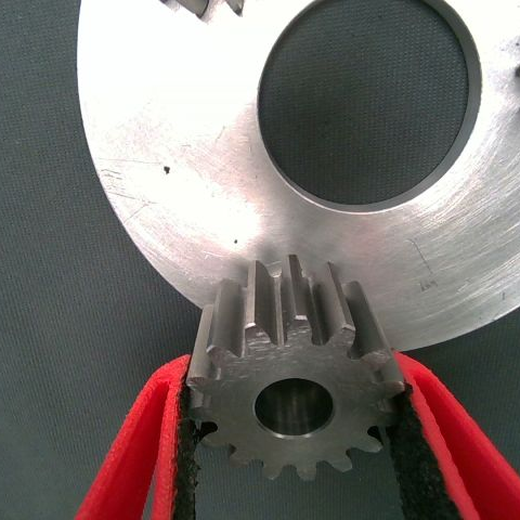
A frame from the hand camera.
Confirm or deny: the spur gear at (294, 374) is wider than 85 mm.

No.

